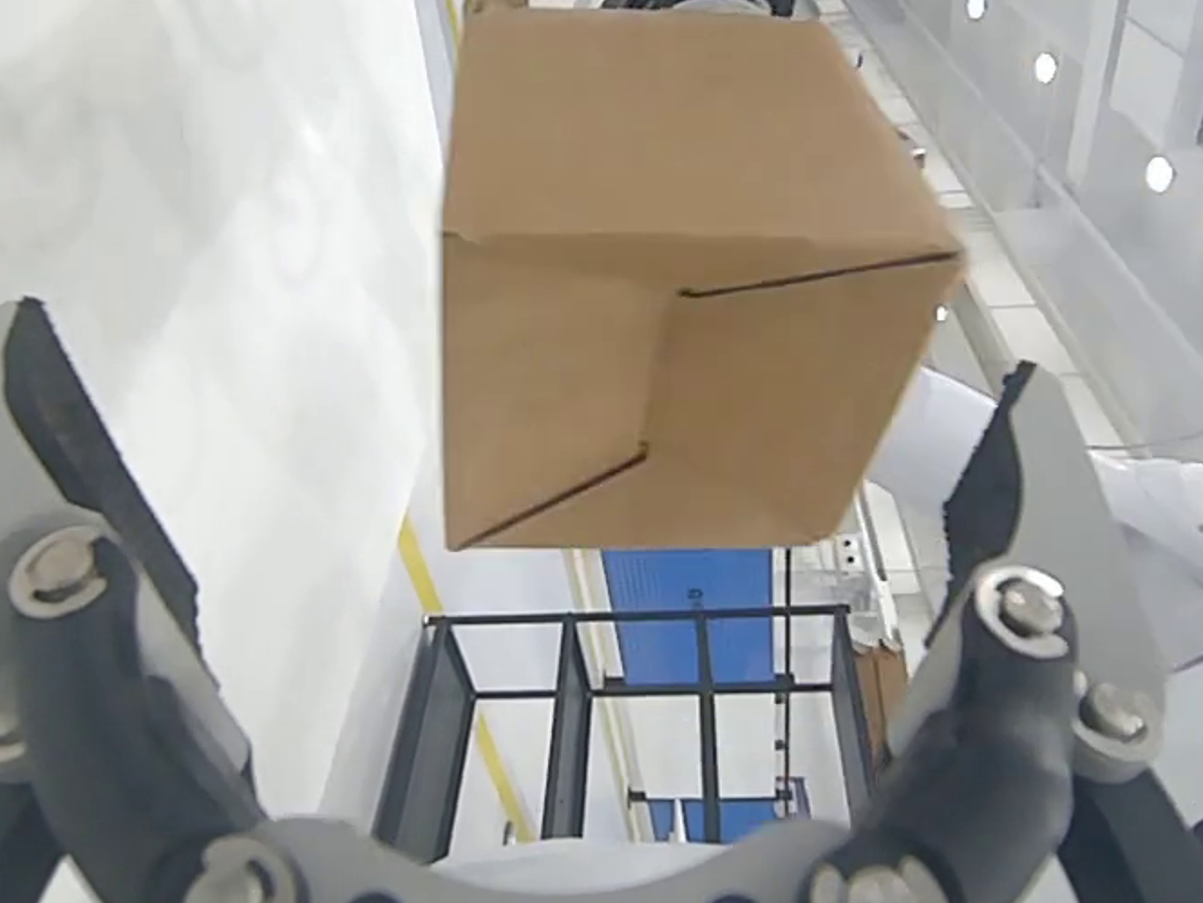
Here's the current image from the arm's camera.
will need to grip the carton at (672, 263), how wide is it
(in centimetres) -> 7.8
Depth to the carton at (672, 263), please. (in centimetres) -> 12.8
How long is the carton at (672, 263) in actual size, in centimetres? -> 11.0
